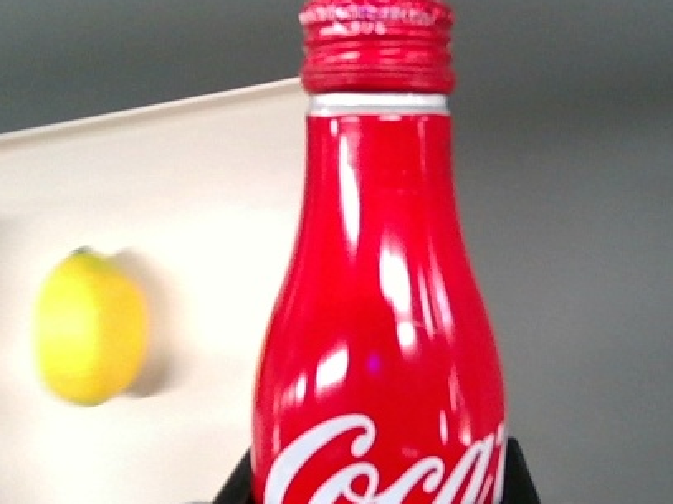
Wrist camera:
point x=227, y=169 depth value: 382 mm
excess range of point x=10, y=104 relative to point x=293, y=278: 297 mm
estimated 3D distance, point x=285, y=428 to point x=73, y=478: 353 mm
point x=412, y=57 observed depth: 100 mm
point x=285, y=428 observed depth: 106 mm
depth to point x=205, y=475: 390 mm
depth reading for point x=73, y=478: 406 mm
